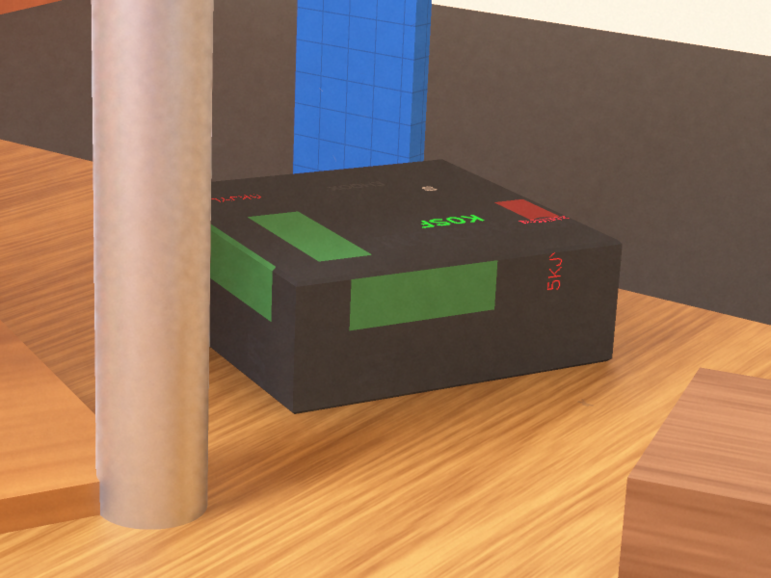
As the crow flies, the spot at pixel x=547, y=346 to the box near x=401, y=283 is 43 mm.
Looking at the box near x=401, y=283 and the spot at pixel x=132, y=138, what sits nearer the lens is the spot at pixel x=132, y=138.
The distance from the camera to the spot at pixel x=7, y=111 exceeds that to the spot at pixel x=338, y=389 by 3389 mm.
